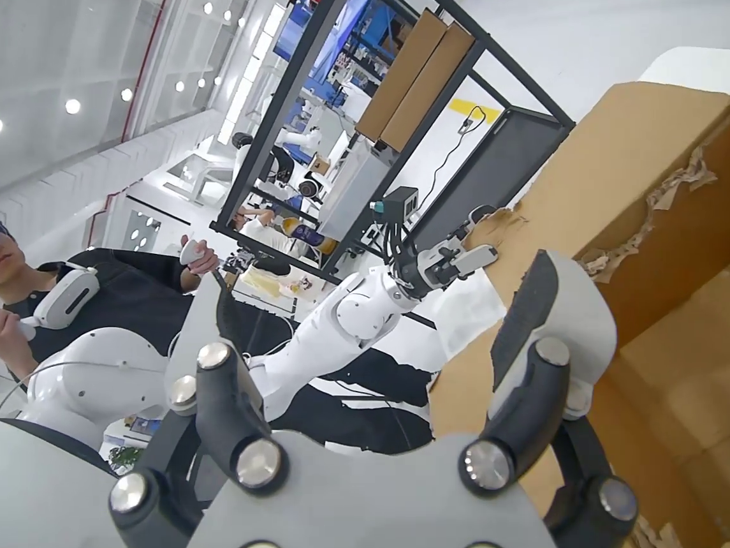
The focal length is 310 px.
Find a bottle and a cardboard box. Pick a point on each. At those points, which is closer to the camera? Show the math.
Bottle: pixel (294, 229), depth ≈ 95.2 cm
Cardboard box: pixel (456, 43), depth ≈ 68.6 cm
Comparison: 68.6 < 95.2
Closer: cardboard box
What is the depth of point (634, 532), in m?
0.15
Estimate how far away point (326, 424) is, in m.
0.85
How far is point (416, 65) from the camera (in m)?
0.71
